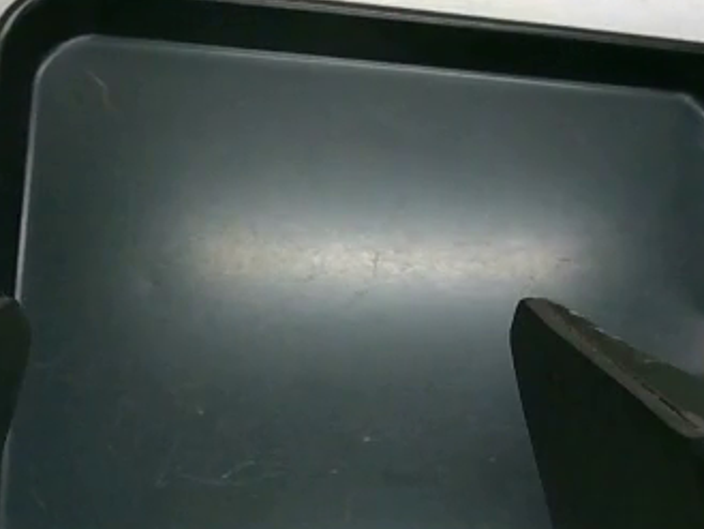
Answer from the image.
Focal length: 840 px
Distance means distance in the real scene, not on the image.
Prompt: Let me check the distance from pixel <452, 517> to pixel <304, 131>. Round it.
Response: 0.17 m

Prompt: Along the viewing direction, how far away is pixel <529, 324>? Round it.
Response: 0.14 m

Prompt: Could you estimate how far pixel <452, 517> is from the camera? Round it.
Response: 0.34 m

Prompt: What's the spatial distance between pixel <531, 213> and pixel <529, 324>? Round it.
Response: 0.23 m

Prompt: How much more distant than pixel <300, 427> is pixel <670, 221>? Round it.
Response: 0.06 m

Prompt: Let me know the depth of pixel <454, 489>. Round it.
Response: 0.34 m

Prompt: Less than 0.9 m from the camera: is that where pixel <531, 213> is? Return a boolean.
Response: true

